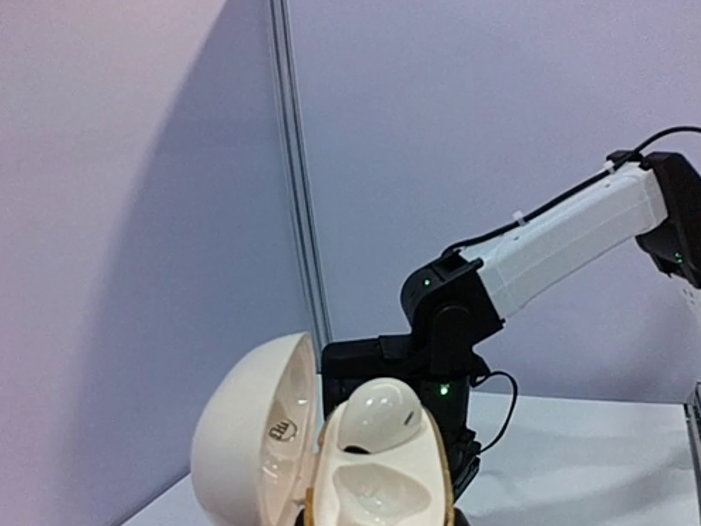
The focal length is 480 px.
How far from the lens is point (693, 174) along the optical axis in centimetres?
32.7

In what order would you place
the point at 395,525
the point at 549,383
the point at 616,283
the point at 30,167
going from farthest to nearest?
the point at 549,383 > the point at 616,283 > the point at 30,167 > the point at 395,525

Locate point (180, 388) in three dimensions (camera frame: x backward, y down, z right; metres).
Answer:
(-0.672, 0.184, -0.256)

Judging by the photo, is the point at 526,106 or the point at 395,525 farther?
the point at 526,106

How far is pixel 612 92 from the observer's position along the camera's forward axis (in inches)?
24.66

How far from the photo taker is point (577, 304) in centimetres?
73.7

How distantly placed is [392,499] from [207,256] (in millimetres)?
703

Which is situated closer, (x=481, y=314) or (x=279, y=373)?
(x=279, y=373)

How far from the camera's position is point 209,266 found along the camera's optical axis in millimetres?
734

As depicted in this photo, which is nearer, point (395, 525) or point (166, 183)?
point (395, 525)

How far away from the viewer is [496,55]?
2.295 ft

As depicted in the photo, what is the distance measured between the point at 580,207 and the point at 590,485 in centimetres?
37.7

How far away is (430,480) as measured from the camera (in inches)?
2.76

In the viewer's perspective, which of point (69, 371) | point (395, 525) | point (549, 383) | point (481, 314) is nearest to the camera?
point (395, 525)

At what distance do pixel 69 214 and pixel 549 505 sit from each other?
679mm

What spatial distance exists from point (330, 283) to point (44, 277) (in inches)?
22.76

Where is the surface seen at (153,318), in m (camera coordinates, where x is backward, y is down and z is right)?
(-0.634, 0.076, -0.277)

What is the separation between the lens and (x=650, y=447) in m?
0.541

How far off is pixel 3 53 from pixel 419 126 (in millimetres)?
639

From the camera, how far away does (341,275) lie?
95.1 centimetres

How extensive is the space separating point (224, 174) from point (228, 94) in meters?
0.139

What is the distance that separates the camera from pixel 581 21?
61.8 cm

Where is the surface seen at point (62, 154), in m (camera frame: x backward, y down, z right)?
(-0.507, -0.133, -0.352)
